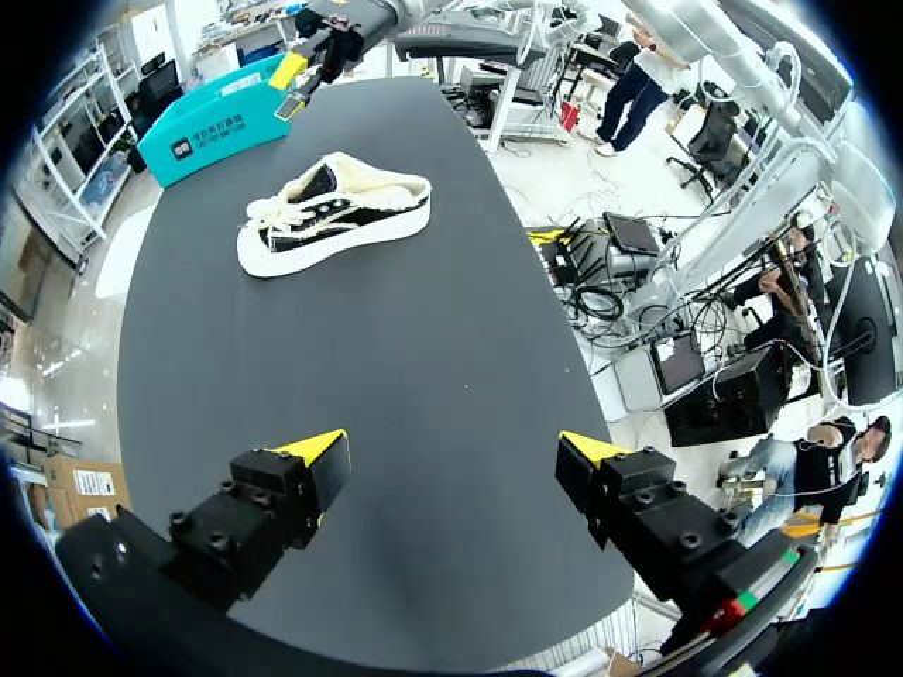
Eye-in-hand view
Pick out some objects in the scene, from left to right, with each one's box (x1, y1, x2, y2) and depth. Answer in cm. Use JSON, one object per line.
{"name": "black and white sneaker", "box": [237, 152, 432, 278], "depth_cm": 27.4}
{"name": "black computer monitor", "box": [602, 212, 660, 255], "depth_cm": 100.1}
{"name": "black computer monitor", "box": [652, 333, 705, 395], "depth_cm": 83.8}

